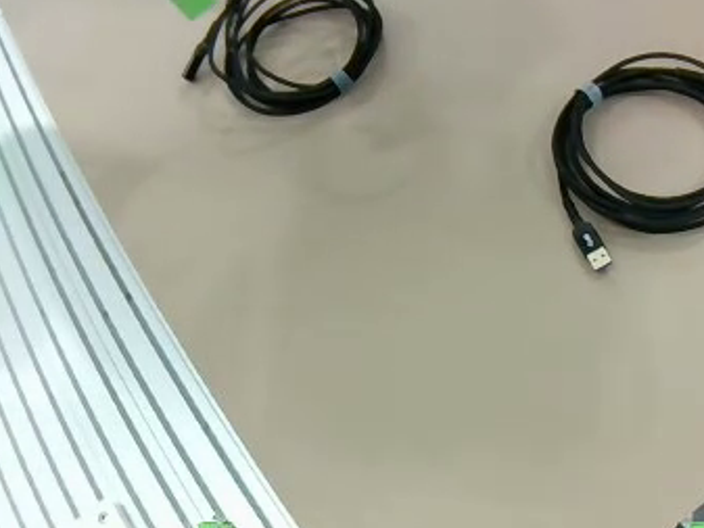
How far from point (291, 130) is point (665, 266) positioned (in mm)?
294

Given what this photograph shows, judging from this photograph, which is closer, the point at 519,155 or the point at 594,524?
the point at 594,524

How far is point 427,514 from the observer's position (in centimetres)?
42.7

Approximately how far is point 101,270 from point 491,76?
435mm

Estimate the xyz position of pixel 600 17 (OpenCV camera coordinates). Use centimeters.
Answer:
(19.2, -20.2, 56.6)

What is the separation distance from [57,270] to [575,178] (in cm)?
54.4

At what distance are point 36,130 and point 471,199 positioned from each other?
61.2 cm

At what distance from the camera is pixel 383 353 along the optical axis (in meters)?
0.480

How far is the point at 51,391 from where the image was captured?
2.320 feet

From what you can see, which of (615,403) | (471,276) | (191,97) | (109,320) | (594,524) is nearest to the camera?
(594,524)

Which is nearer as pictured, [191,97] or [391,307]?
[391,307]

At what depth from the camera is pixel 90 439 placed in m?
0.672

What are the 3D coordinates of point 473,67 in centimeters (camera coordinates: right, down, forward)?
(9.0, -15.3, 56.9)

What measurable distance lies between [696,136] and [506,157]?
138mm

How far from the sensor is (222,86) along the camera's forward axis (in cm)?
62.4

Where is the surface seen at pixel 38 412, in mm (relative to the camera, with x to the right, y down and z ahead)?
(-313, 138, 702)

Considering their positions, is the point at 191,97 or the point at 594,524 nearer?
the point at 594,524

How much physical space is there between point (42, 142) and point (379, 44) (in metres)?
0.478

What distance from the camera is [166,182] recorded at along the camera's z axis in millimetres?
592

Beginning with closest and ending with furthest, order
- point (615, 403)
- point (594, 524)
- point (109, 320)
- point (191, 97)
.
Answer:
point (594, 524)
point (615, 403)
point (191, 97)
point (109, 320)

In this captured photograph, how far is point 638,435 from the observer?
416 millimetres

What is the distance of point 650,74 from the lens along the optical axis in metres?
0.515

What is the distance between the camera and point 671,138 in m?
0.501
